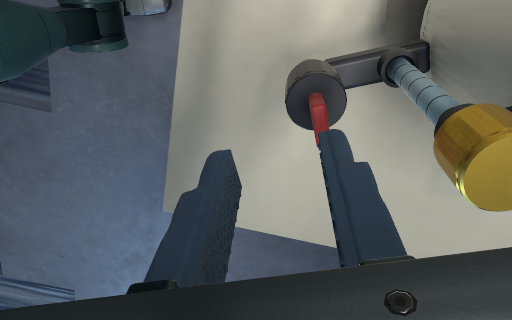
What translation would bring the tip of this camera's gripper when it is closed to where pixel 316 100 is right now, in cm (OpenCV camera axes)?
(2.3, -3.2, 3.8)

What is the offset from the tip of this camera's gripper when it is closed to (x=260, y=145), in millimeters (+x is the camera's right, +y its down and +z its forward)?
(-4, -16, 248)

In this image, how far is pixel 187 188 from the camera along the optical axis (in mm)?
436

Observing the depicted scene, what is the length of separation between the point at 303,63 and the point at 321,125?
6.9cm

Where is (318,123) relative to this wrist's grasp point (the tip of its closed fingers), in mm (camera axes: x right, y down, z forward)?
(23, -19, 32)

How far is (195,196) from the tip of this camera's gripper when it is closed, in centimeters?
4.5

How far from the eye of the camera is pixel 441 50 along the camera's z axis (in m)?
0.22

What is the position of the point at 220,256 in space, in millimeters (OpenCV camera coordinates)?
(-11, 30, 112)

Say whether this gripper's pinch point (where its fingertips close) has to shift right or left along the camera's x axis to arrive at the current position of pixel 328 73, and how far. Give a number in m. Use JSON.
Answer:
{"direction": "right", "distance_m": 0.034}

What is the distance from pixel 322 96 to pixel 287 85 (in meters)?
0.03

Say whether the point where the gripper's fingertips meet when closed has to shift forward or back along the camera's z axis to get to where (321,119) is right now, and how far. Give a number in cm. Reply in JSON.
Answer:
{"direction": "forward", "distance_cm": 3.1}

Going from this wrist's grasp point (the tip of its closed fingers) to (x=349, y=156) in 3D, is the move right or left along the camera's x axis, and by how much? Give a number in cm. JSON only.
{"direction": "right", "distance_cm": 2.3}

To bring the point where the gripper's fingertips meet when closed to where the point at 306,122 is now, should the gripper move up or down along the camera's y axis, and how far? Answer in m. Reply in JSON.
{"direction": "up", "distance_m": 0.024}

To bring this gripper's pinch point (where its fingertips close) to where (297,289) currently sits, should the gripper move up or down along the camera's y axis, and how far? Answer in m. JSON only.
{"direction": "down", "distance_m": 0.022}

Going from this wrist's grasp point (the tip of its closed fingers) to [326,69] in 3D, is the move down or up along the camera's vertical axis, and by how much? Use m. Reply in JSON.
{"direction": "up", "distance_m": 0.056}

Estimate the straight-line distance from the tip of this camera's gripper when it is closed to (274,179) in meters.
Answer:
0.27

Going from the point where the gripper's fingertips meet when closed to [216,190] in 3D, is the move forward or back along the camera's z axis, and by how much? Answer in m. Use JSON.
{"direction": "back", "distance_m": 0.029}

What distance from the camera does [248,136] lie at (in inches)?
15.61

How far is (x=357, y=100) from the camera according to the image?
36.8 centimetres

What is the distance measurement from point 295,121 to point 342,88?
0.03 meters
